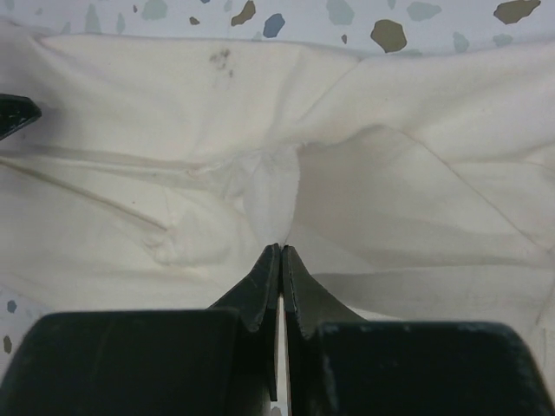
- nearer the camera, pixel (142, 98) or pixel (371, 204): pixel (371, 204)
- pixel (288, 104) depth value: 0.214 metres
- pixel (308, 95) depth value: 0.208 metres
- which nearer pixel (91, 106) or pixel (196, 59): pixel (196, 59)
